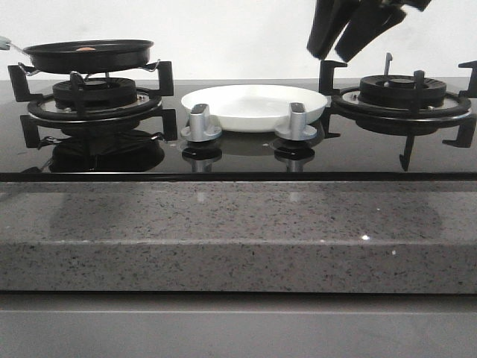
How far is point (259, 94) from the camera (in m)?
0.548
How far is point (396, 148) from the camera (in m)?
0.837
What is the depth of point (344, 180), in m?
0.307
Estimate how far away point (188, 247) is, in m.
0.234
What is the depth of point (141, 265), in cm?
23.9
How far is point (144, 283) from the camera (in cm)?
24.5
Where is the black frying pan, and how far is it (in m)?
(82, 56), 0.433 m
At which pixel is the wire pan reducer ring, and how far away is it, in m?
(156, 66), 0.517 m
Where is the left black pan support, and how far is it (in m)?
(19, 73), 0.501 m
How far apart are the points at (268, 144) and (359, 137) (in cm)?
49.5
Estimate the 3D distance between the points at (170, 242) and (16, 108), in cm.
76.6
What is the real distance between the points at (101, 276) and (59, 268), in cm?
2.7
